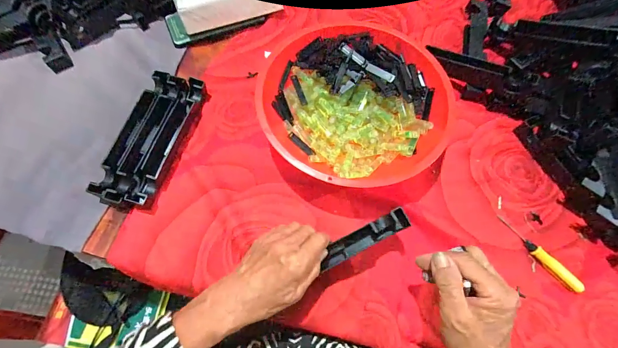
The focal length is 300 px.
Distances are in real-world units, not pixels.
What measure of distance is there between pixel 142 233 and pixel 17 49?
1.314ft

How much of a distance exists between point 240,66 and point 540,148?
18.70 inches

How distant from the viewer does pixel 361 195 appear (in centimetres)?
41.8

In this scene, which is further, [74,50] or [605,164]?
[74,50]

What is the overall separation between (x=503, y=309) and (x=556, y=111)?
0.34 meters

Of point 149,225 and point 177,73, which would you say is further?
point 177,73

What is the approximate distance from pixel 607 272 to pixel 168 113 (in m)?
0.63

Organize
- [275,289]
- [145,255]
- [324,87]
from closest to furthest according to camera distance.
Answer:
[275,289] → [145,255] → [324,87]

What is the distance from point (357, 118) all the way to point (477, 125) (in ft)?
0.60

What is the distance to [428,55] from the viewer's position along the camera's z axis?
0.42 metres

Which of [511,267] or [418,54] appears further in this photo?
[418,54]

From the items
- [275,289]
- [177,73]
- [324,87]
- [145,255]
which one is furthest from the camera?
[177,73]

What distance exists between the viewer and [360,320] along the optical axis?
35.7 centimetres

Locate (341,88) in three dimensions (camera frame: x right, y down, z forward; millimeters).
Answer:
(45, -119, 423)

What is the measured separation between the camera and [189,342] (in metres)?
0.27

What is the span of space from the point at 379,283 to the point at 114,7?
0.60 metres

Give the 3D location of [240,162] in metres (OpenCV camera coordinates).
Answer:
(-0.099, -0.017, 0.437)

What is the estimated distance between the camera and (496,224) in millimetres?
404

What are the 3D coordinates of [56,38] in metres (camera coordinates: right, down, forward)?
(-0.404, -0.216, 0.486)

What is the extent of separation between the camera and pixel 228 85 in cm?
47.9

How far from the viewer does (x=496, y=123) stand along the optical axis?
18.17 inches

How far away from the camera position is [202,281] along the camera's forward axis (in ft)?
1.21

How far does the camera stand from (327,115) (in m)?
0.43
